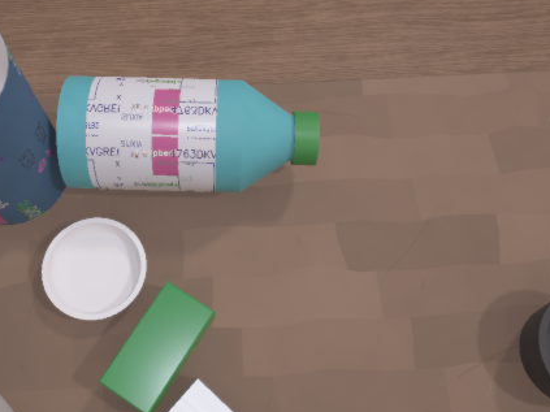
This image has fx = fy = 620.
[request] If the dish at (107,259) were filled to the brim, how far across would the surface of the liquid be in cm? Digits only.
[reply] 5
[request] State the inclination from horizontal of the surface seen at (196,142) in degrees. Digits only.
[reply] 32
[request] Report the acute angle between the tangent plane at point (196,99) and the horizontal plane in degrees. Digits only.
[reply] 12
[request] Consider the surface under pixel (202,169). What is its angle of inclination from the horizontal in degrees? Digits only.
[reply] 60
